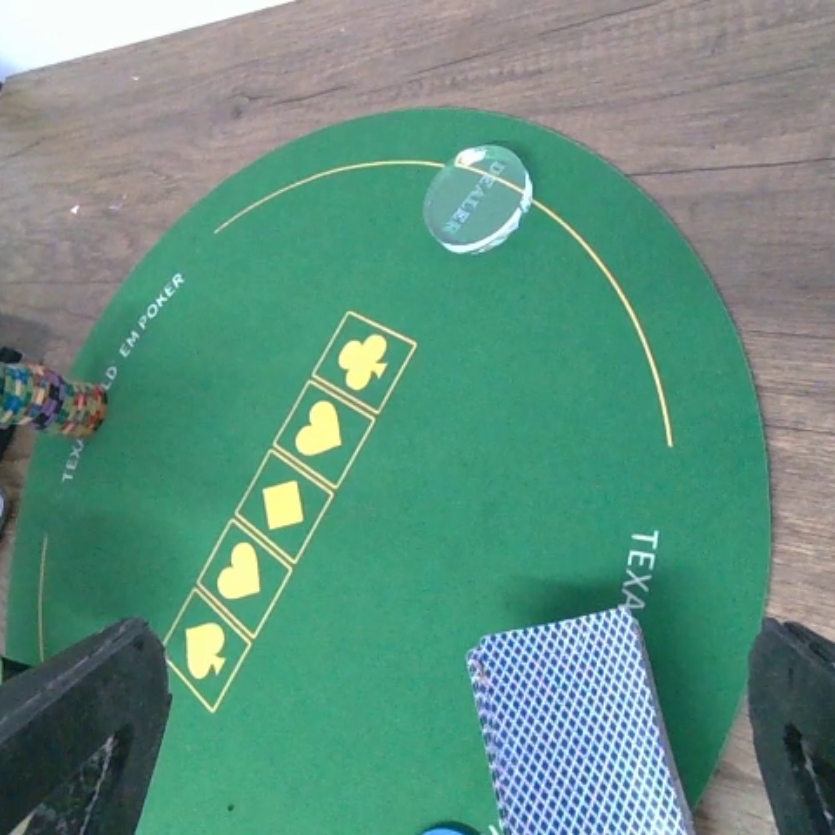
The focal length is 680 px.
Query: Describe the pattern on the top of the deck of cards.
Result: It has a blue and white diamond lattice pattern.
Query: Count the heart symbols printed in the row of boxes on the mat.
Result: There are two heart symbols.
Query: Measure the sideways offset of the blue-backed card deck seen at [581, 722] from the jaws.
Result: 4.6 cm right or so.
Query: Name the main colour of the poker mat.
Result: Green
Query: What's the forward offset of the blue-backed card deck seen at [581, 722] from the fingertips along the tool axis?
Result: Something like 10.4 cm.
